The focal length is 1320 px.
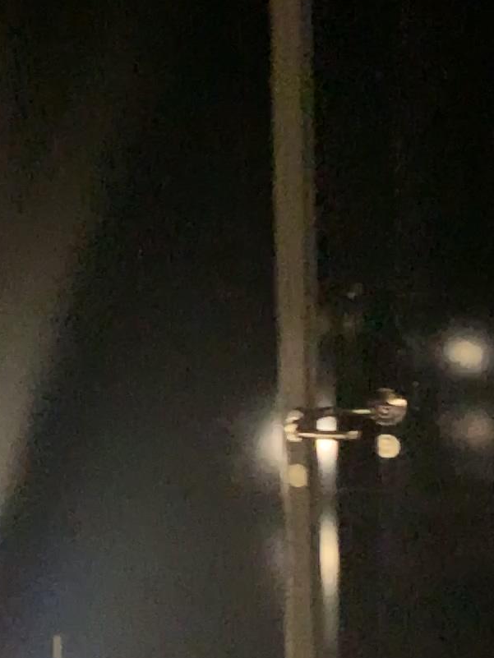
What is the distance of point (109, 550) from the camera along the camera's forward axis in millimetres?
3095

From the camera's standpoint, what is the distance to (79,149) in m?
3.00

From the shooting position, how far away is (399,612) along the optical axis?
285cm

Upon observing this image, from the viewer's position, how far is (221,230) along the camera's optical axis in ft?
9.46

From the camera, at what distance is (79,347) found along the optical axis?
3.05 meters

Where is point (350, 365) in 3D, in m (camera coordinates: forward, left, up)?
(2.80, -0.22, -0.08)

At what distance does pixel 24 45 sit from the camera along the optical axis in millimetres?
3004

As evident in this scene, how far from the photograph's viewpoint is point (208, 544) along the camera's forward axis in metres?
2.99

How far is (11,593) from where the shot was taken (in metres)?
3.20

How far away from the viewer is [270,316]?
2853 mm
